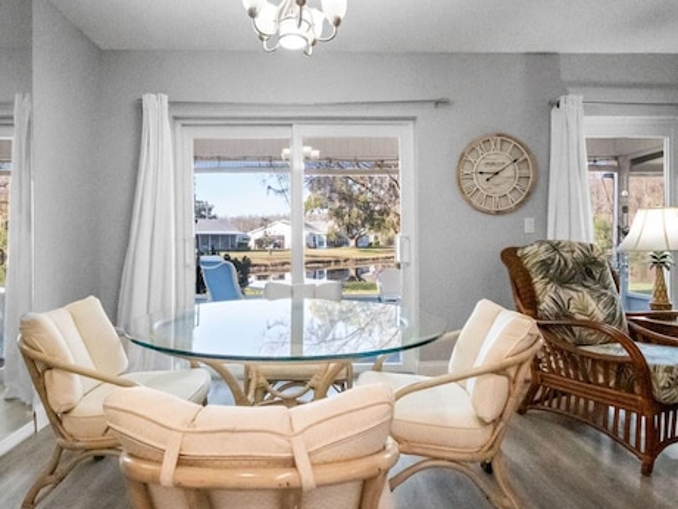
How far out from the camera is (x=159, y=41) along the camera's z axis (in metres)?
3.47

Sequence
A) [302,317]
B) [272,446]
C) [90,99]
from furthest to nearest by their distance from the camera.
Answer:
[90,99], [302,317], [272,446]

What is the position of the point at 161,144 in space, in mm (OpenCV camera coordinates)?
(-1284, -791, 3551)

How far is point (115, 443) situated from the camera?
1727 mm

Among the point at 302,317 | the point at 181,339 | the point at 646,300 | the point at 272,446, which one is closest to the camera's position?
the point at 272,446

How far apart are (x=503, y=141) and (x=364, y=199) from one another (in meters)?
1.14

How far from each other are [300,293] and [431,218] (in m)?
1.39

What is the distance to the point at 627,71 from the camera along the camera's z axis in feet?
12.7

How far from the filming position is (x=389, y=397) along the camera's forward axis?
866mm

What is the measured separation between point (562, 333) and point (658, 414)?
1.98 ft

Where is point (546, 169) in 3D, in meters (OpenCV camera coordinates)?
(1.58, -0.65, 3.85)

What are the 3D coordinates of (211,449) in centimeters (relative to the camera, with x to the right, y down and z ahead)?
(-20, 31, 79)

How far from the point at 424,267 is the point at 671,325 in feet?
5.15

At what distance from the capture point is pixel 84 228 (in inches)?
132

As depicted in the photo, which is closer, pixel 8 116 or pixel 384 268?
pixel 8 116

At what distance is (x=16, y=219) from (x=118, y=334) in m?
0.86

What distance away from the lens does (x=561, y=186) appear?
12.3 feet

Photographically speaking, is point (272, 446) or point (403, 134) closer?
point (272, 446)

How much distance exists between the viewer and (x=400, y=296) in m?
3.91

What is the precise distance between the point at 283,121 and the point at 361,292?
1.45m

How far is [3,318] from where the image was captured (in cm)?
240

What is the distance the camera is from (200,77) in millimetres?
3657

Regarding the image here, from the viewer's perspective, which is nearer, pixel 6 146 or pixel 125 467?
pixel 125 467
